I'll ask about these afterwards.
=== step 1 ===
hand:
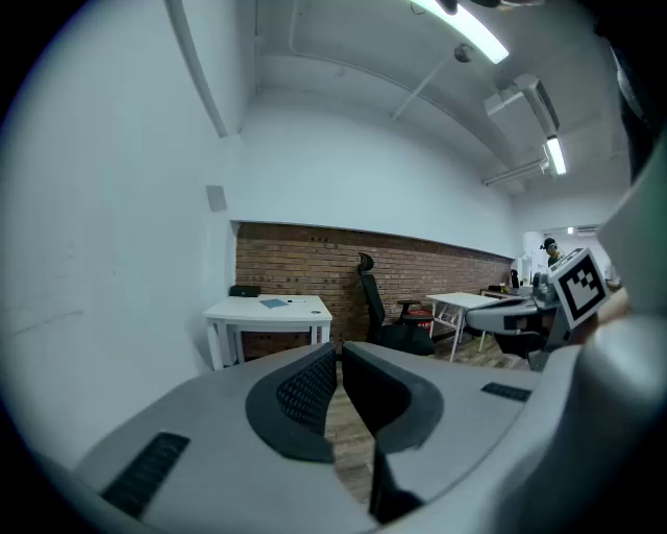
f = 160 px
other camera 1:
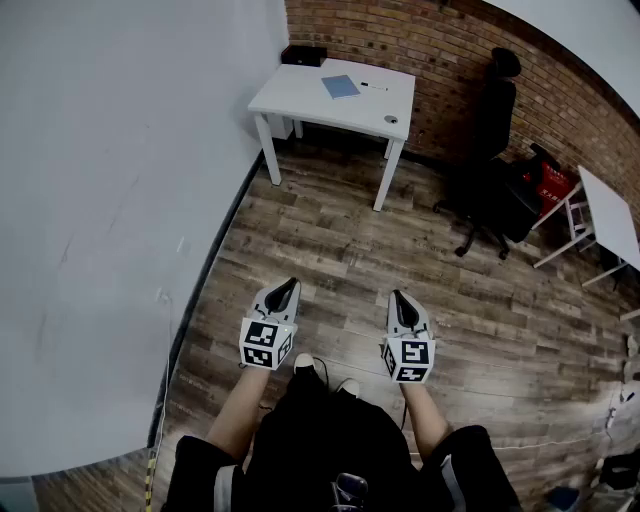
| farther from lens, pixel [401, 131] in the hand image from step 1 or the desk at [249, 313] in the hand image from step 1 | Pixel [401, 131] in the hand image from step 1 |
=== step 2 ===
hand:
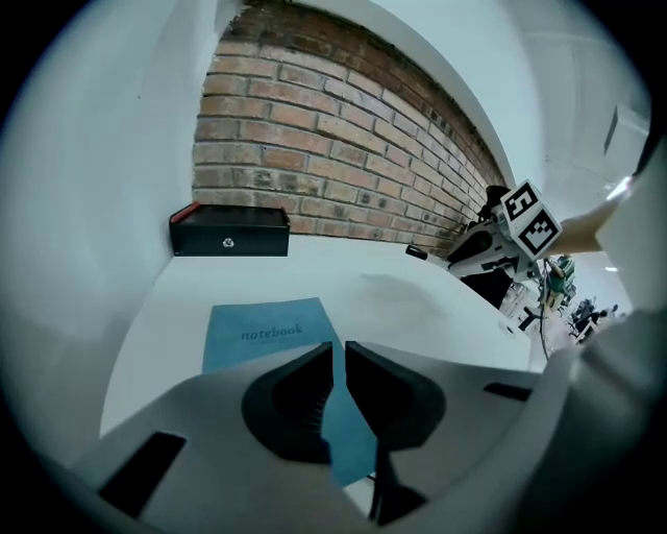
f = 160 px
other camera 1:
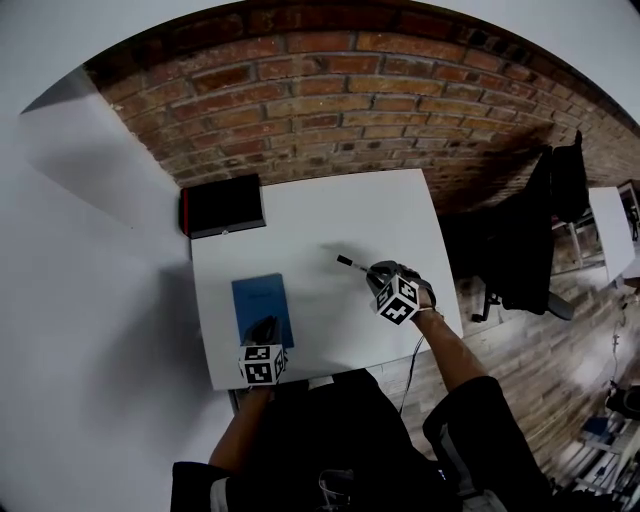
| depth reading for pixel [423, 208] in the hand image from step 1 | 1.71 m |
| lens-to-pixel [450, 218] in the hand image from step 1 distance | 1.85 m |
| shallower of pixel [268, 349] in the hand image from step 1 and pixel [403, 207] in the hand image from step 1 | Pixel [268, 349] in the hand image from step 1 |
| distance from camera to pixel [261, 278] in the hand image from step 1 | 1.40 m |
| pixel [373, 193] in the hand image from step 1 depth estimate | 1.53 m |
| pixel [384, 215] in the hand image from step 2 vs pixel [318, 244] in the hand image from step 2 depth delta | 0.12 m |
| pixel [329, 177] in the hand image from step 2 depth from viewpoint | 0.42 m |
